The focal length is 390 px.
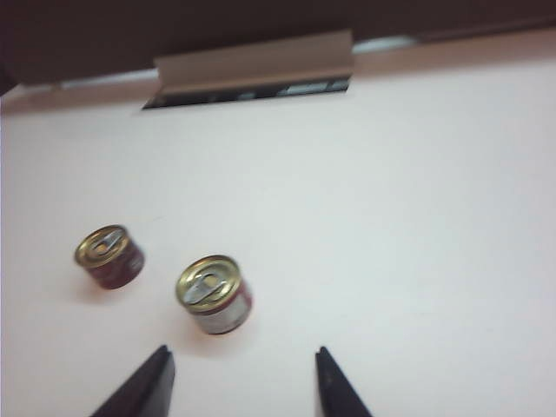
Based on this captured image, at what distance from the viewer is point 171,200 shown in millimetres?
481

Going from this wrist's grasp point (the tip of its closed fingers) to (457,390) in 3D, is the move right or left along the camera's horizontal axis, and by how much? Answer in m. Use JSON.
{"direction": "right", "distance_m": 0.118}

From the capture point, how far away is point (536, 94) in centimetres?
46.5

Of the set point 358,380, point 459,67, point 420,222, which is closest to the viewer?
point 358,380

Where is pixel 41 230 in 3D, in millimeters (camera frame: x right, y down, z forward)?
(-305, 29, 501)

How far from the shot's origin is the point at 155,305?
0.360m

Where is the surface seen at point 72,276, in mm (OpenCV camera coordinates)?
(-223, 73, 420)

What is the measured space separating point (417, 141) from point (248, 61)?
0.367 metres

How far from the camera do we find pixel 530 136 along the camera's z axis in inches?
16.19

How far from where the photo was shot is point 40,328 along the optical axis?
1.229 feet

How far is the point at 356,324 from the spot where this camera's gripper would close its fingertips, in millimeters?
218

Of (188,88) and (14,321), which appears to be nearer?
(14,321)

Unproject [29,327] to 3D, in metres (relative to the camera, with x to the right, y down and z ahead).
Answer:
(-0.242, 0.115, 0.379)

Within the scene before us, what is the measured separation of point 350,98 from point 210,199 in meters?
0.254

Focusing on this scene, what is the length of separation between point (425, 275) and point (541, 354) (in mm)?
91

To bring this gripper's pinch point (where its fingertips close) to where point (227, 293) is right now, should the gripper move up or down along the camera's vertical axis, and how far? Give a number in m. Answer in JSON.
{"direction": "down", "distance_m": 0.029}

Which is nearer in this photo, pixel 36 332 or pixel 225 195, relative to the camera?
pixel 36 332

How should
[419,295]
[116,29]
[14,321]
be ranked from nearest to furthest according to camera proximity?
[419,295]
[14,321]
[116,29]

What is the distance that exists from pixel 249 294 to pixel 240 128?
0.312 meters

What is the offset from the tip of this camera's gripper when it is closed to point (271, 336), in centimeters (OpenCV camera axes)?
(0.0, 6.3, 21.2)

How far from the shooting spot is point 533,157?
1.271 ft

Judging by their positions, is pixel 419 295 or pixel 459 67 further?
pixel 459 67

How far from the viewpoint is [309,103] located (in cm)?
58.3

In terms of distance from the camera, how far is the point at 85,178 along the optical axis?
0.576m

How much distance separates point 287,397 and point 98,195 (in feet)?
1.278

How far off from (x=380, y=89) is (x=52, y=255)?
1.556 ft

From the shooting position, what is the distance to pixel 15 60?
34.81 inches
